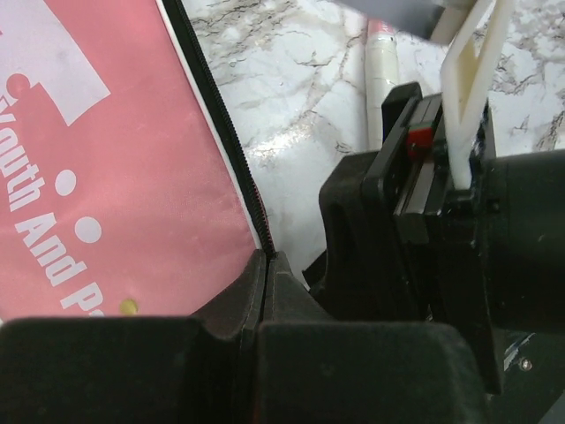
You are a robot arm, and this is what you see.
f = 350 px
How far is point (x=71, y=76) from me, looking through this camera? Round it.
17 centimetres
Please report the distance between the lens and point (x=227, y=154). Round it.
16 centimetres
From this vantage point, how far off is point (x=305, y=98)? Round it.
26 centimetres
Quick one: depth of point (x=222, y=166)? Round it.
16 centimetres
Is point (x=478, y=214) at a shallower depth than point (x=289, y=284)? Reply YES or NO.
YES
